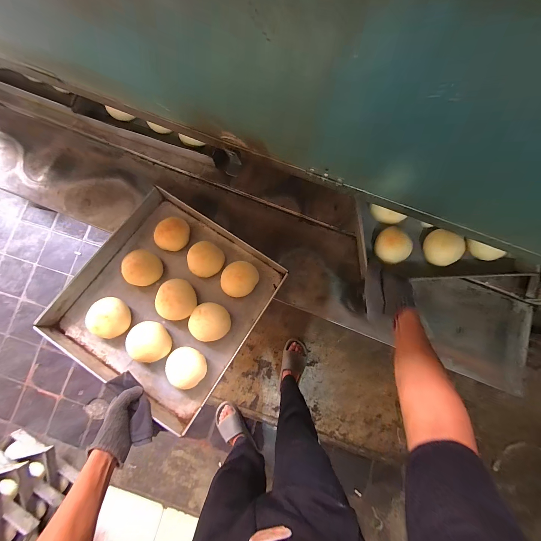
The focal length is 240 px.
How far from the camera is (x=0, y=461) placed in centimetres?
113.0

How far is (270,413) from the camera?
1.230 meters

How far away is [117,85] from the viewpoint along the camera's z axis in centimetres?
52.7

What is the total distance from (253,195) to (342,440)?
1.257m

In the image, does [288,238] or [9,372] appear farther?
[9,372]

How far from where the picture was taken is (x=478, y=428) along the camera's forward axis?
1.319 meters

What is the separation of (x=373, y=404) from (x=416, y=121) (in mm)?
1228

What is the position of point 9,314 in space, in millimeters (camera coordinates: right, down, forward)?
(-1493, 252, 1392)

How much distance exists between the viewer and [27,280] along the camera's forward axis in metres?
1.421

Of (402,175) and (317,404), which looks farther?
(317,404)

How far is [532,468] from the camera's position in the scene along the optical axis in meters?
1.188

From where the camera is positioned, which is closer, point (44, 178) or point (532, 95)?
point (532, 95)

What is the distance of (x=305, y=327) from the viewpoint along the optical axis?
1290 mm

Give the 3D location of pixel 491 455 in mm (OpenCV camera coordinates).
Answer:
(1136, 951, 1249)

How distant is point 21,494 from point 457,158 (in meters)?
1.972

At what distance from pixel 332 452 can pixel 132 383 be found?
113.2 cm

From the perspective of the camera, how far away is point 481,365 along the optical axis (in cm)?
67.6

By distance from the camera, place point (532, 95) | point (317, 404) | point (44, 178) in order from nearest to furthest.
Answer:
point (532, 95) → point (44, 178) → point (317, 404)

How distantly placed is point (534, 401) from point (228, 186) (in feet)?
6.206

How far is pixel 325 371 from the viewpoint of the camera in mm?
1271

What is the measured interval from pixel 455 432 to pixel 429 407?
0.142 ft

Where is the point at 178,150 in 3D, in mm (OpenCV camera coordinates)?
(-272, -357, 723)

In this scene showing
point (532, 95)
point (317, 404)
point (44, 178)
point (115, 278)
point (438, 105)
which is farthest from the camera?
point (317, 404)
